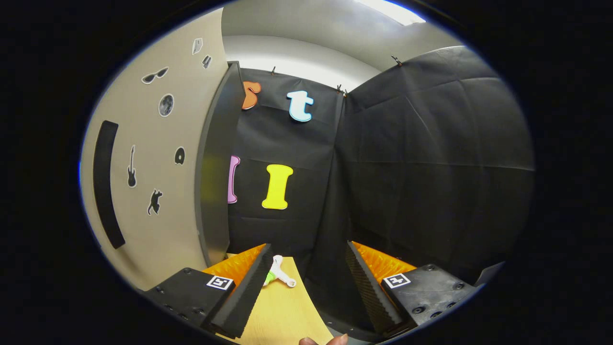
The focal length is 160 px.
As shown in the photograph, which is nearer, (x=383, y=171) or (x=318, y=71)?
(x=383, y=171)

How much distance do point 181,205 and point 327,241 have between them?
0.96 metres

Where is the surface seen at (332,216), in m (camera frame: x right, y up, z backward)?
(0.171, -0.313, -1.000)

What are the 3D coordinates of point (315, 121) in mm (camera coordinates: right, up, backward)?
(55, 424, -996)

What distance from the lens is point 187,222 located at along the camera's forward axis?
0.913 ft

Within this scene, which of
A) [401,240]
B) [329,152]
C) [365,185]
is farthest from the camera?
[329,152]

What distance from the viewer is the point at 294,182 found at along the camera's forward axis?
3.227ft

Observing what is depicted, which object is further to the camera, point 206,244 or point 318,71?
point 318,71

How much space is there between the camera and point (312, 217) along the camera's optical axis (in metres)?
1.06

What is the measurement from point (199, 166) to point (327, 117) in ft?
3.07

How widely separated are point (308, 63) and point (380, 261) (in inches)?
55.18

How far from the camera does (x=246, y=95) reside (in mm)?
778

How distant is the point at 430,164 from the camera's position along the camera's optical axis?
430mm

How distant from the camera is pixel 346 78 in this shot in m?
1.07

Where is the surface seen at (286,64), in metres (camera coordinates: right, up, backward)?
(-0.163, 0.968, -0.874)

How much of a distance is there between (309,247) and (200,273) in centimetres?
116.1

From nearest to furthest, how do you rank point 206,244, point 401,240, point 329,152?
point 206,244 → point 401,240 → point 329,152

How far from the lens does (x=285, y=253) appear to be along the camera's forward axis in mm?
1007

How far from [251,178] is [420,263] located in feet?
3.21

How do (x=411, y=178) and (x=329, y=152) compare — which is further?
(x=329, y=152)

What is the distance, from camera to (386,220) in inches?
23.10

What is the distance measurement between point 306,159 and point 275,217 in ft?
1.57

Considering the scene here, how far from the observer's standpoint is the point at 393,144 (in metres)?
0.60
